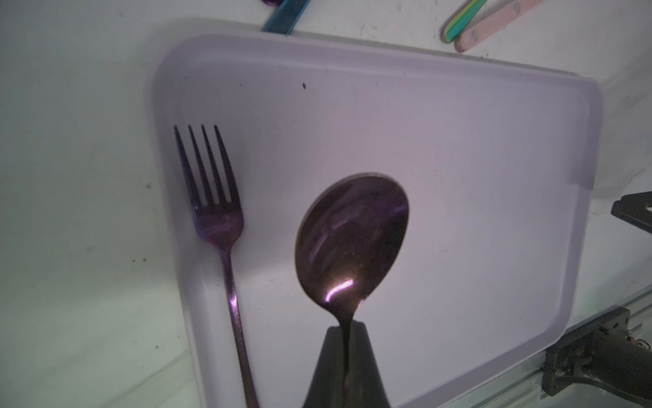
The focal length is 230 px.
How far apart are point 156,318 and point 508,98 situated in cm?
29.7

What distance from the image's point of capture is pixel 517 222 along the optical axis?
0.748 ft

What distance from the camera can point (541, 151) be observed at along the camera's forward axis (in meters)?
0.223

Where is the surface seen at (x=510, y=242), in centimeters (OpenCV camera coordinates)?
(18.1, 3.7, 22.9)

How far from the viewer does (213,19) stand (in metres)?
0.114

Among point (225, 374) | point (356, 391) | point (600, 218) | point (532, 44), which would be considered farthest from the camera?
point (600, 218)

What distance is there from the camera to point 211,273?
0.437ft

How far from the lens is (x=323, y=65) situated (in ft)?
0.447

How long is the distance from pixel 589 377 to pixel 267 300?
45.1 centimetres

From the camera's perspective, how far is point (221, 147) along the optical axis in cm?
12.2

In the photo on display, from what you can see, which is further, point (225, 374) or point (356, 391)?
point (225, 374)

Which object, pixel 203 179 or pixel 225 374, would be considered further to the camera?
pixel 225 374

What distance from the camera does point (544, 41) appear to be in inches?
7.98

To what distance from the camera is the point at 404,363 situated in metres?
0.204

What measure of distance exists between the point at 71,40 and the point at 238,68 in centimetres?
6.7

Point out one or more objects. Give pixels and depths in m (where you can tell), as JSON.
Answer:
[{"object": "lavender tray", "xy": [459, 141], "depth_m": 0.183}, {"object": "purple spoon", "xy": [352, 240]}, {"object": "purple fork", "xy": [218, 218], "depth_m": 0.124}]

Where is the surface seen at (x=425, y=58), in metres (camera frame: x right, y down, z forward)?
(0.062, -0.088, 0.148)

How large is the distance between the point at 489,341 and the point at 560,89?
251mm
